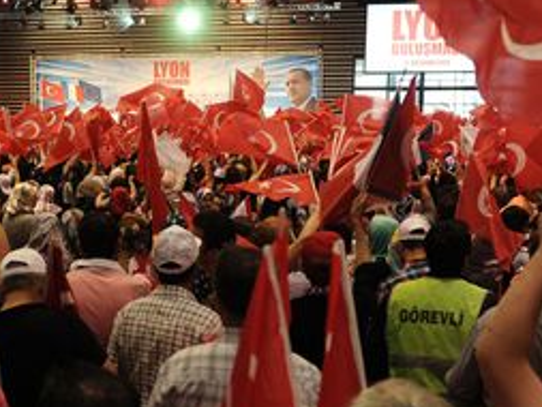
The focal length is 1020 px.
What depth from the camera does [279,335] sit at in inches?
85.7

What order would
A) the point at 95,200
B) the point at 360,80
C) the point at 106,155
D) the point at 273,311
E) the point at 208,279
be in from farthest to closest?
the point at 360,80 → the point at 106,155 → the point at 95,200 → the point at 208,279 → the point at 273,311

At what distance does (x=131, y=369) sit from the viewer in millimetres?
3660

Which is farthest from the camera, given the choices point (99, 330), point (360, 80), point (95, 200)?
point (360, 80)

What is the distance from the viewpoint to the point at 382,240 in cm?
686

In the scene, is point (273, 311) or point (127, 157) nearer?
point (273, 311)

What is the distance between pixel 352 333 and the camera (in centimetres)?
240

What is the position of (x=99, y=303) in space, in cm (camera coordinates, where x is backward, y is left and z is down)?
(-430, 73, 43)

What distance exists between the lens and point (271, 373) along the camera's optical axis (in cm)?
216

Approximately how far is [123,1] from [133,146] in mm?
12140

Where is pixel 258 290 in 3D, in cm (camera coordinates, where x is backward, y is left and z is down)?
(-221, 3, 19)

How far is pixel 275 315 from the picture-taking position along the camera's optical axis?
2.19 meters

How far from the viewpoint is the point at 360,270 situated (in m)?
5.22

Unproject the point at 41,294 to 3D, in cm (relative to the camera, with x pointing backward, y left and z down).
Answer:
(-363, 83, 33)

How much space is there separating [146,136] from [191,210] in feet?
3.70

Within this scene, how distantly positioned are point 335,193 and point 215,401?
7.11ft

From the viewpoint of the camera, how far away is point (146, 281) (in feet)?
15.0

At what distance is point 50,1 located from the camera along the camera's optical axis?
2714 cm

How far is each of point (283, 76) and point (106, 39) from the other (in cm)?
498

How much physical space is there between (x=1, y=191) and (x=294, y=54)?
59.8 ft

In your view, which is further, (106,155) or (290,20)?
(290,20)

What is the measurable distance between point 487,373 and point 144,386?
1892mm

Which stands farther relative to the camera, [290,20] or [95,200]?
[290,20]
